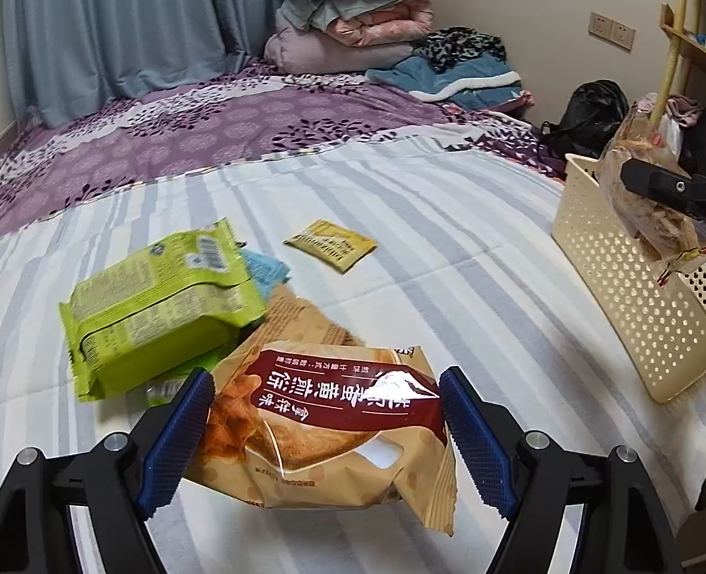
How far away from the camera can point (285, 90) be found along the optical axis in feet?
3.316

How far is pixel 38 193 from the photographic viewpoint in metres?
0.554

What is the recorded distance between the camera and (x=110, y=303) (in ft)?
0.583

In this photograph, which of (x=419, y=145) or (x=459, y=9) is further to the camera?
(x=459, y=9)

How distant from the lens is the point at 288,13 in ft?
3.498

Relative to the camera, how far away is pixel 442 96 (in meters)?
1.025

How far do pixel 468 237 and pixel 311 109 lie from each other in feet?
2.433

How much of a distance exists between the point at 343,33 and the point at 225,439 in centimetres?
136.0

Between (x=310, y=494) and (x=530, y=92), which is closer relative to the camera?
(x=310, y=494)

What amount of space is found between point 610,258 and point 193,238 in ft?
1.245

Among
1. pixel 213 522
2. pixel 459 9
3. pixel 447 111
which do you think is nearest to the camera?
pixel 213 522

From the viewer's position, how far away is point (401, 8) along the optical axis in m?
1.031

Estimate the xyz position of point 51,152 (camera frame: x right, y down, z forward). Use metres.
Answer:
(-0.952, -0.433, 0.709)

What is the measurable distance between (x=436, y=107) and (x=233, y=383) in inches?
44.57

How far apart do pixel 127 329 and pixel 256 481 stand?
0.458 feet

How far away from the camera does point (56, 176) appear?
610mm

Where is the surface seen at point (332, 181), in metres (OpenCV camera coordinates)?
(-0.028, -0.150, 0.473)

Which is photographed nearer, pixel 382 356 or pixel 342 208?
pixel 382 356

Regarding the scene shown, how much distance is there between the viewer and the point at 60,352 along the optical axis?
225 mm

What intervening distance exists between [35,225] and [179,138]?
423mm

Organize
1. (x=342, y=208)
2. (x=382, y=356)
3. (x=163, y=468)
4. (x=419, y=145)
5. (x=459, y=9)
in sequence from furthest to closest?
(x=459, y=9)
(x=419, y=145)
(x=342, y=208)
(x=382, y=356)
(x=163, y=468)

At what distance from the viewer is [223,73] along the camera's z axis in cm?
115.0

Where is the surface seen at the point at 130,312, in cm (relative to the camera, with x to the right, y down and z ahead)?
(-13.5, 1.6, 17.8)
